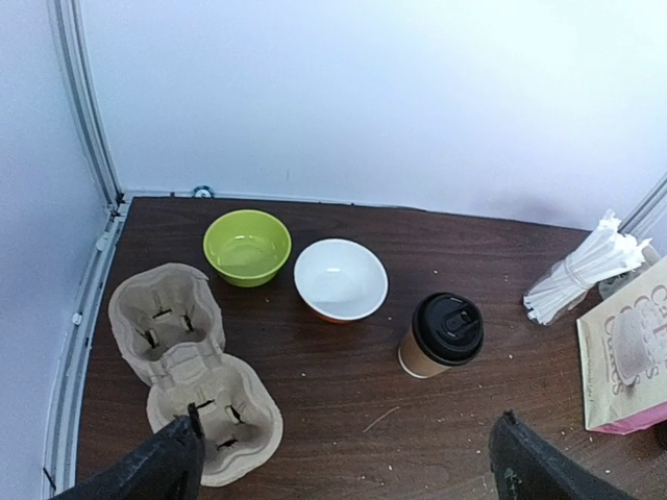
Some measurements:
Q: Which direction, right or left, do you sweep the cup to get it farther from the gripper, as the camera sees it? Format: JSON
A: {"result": "right"}
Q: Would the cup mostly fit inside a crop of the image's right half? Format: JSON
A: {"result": "yes"}
